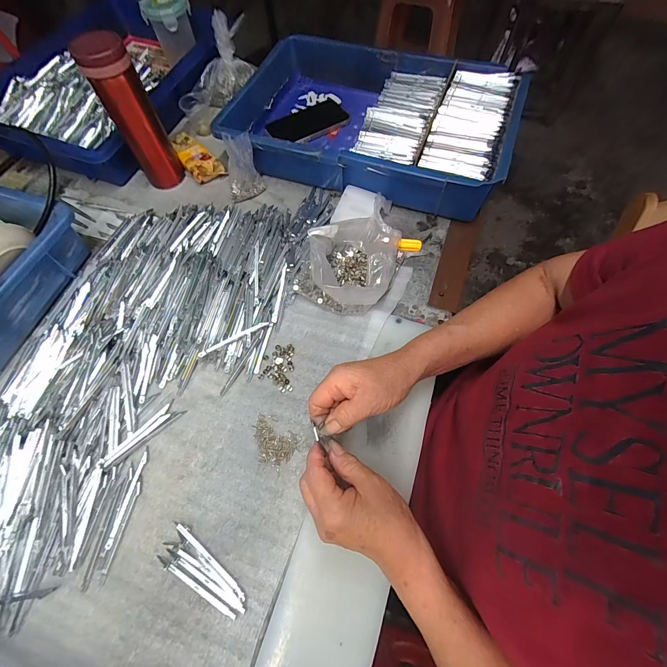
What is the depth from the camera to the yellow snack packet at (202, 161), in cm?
54.5
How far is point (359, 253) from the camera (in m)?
0.389
